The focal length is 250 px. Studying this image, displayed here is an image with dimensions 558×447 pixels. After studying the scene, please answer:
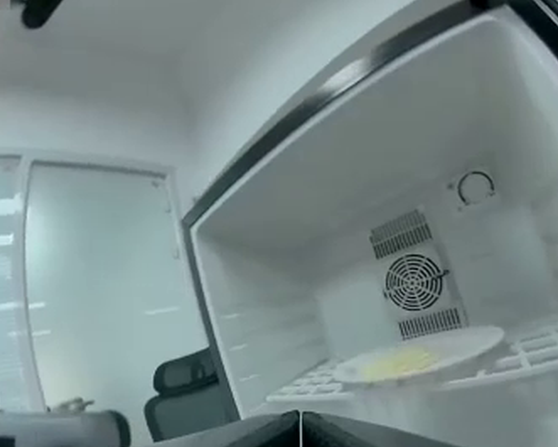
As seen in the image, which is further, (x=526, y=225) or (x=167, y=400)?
(x=167, y=400)

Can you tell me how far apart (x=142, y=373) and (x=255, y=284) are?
1.19 meters

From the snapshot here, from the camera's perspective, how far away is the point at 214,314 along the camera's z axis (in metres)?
0.29

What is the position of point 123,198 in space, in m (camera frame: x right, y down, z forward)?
(-0.981, -0.197, 1.549)

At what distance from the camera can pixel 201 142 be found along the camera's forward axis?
76.93 inches

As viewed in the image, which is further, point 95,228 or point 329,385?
point 95,228

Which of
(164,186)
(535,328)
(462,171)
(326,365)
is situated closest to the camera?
(535,328)

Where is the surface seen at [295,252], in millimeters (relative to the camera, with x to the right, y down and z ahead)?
(30, 50, 450)

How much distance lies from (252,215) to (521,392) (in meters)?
0.35

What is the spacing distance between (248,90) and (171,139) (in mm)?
797

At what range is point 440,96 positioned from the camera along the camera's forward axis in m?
0.19

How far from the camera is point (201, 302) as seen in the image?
30.5 centimetres

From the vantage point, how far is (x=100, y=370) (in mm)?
962

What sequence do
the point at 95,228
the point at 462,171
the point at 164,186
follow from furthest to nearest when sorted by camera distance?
1. the point at 164,186
2. the point at 95,228
3. the point at 462,171

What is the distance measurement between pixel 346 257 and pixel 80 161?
68.48 inches

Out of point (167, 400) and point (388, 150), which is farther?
point (167, 400)

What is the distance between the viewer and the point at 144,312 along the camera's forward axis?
50.03 inches

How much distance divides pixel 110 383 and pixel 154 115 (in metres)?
1.95

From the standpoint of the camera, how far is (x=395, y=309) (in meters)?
0.33

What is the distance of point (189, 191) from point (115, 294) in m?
0.92

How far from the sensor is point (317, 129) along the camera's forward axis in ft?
0.70

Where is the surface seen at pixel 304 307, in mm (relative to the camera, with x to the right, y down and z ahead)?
(41, 137, 399)

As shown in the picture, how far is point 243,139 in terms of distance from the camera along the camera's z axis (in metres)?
1.55
